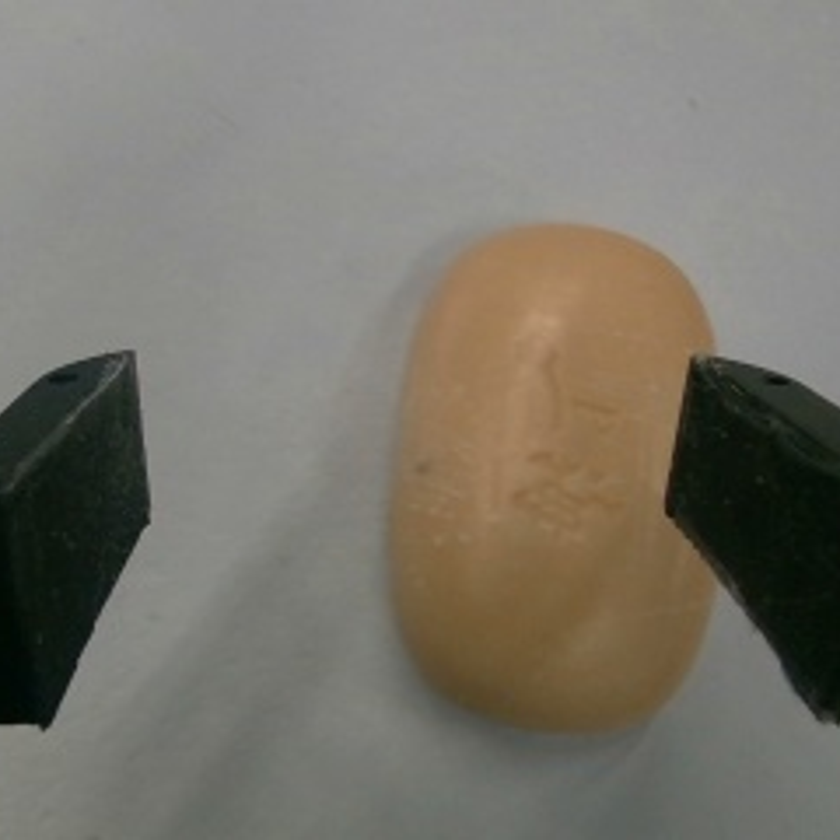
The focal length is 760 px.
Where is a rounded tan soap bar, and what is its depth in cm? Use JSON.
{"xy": [547, 568], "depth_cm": 12.6}
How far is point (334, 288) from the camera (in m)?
0.169
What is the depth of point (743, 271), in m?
0.167
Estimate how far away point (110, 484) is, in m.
0.095
